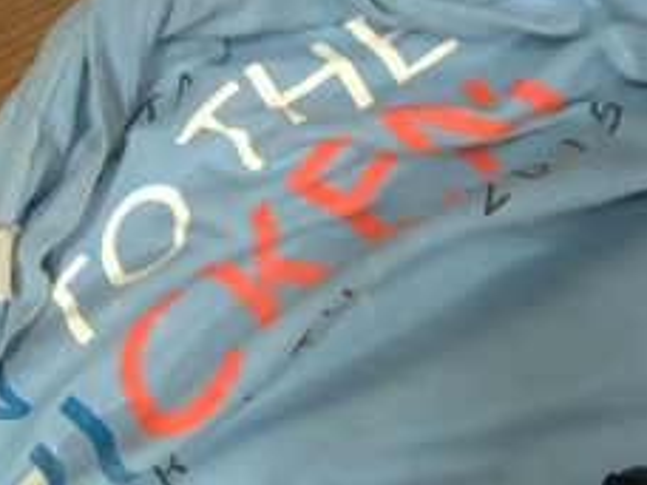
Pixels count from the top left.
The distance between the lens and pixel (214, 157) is 312 millimeters.
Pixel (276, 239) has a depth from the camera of 310 millimeters.
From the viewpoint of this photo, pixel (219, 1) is 308 millimeters away.
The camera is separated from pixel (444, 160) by 303 millimeters.
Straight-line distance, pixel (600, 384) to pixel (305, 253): 99 millimeters.
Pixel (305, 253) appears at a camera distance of 309 millimeters.
